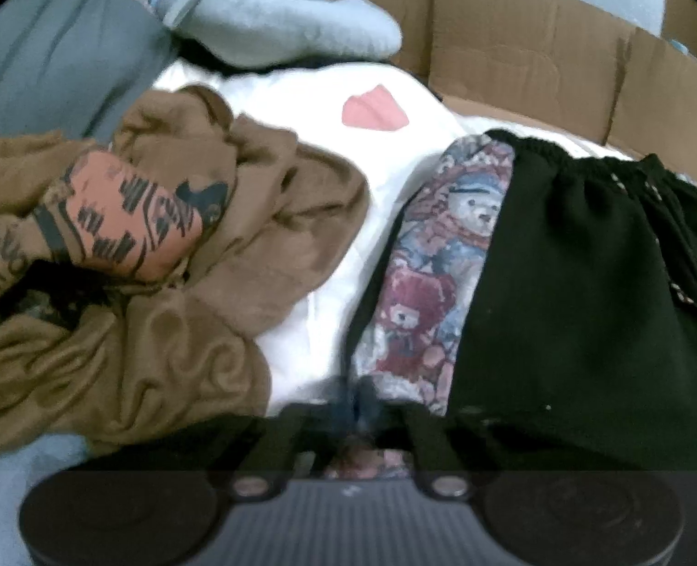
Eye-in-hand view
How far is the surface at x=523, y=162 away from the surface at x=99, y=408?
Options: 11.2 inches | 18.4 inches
11.2 inches
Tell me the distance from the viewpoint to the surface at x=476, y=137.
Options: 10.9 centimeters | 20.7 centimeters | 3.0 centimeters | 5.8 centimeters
20.7 centimeters
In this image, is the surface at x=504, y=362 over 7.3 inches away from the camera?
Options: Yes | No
No
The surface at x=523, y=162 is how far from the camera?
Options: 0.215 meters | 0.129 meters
0.215 meters
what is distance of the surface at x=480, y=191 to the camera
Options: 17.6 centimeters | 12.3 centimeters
17.6 centimeters
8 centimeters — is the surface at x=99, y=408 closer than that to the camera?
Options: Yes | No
No
